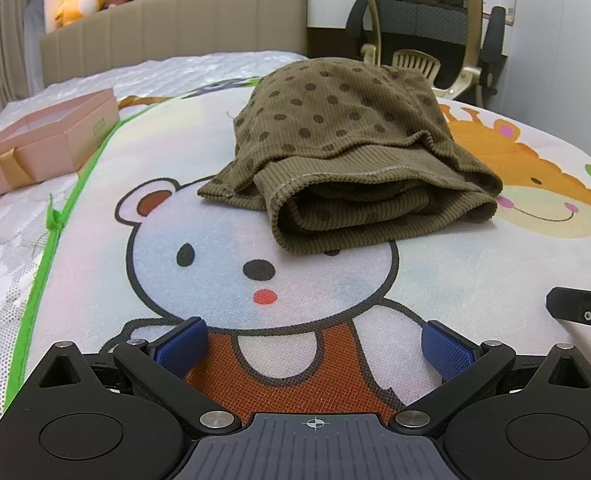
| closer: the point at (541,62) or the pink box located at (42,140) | pink box located at (42,140) |
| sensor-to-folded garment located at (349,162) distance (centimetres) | 22.6 |
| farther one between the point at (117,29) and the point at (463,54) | point at (117,29) |
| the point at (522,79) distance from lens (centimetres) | 106.5 |
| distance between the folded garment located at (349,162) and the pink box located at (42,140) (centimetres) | 35.0 |
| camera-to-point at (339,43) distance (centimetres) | 131.3 |
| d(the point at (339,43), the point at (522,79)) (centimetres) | 83.4 |
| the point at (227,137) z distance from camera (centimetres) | 35.1 |
